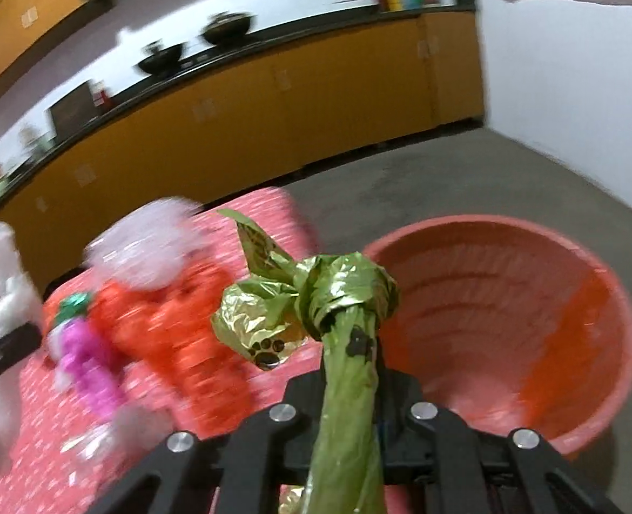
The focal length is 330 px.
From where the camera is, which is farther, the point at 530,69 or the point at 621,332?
the point at 530,69

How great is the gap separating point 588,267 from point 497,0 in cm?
167.5

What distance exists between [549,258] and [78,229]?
2137 mm

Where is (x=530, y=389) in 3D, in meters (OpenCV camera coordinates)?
(0.276, 0.174, 0.342)

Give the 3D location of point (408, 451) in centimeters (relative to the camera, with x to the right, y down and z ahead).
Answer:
(2.1, 4.7, 6.8)

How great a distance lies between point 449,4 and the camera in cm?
138.8

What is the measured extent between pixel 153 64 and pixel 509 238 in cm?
181.8

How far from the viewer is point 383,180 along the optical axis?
1.51m

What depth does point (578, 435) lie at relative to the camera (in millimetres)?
134

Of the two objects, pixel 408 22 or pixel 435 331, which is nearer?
pixel 435 331

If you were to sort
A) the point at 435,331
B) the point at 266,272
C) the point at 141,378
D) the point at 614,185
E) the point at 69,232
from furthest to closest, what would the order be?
the point at 69,232
the point at 614,185
the point at 435,331
the point at 141,378
the point at 266,272

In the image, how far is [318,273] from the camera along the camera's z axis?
0.416 feet

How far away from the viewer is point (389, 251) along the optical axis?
337 millimetres

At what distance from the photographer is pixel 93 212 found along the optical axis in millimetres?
1580

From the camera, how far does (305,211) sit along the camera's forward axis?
148.0cm

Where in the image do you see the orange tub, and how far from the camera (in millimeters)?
(608, 293), 212 millimeters

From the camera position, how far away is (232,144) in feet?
5.17

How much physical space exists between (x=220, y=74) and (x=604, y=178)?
5.856ft
